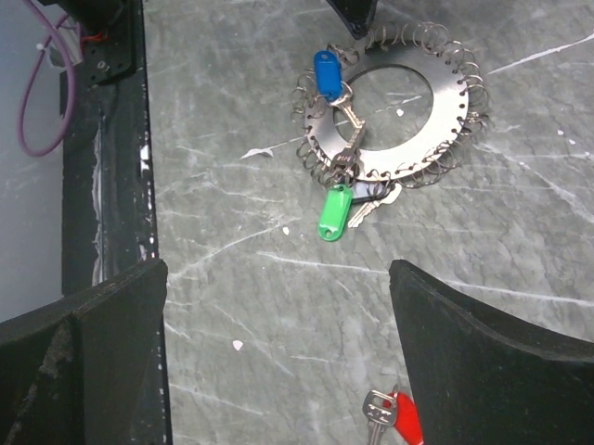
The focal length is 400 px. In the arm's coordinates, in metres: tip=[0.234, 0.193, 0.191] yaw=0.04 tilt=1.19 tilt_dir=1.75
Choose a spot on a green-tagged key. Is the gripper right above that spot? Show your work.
Green-tagged key: pixel (339, 194)
Spot straight below the gripper: (362, 310)
Offset right in the image ≈ -0.013 m
Offset up in the image ≈ 0.096 m
Image right, in the arm's axes = (cos(yaw), sin(yaw)) = (cos(0.04), sin(0.04)) = (0.999, 0.040)
Image up, in the arm's axes = (-sin(yaw), cos(yaw)) = (-0.040, 0.999)
Move = offset right * image right + offset up * image up = -0.013 * (0.999, 0.040) + 0.096 * (-0.040, 0.999) = (-0.017, 0.095) m
Target = tip + move = (0.234, 0.193) + (-0.017, 0.095) = (0.217, 0.288) m
Distance to move = sqrt((-0.017)^2 + 0.095^2) = 0.097 m
Lined up (within 0.02 m)? 0.097 >= 0.02, so no
